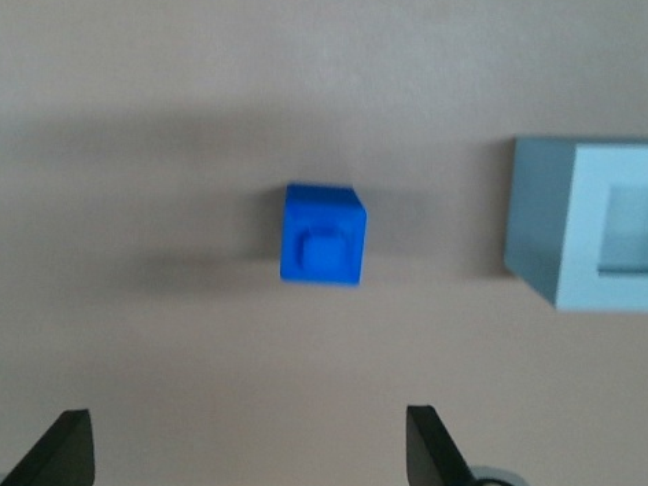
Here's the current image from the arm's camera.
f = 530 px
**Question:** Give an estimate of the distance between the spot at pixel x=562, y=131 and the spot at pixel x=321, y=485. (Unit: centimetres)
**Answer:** ~31.3 cm

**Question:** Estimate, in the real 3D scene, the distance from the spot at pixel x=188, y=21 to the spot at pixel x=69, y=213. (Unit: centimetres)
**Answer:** ~15.5 cm

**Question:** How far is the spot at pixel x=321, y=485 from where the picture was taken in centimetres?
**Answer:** ~41.7 cm

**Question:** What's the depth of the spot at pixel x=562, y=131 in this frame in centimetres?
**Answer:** ~35.8 cm

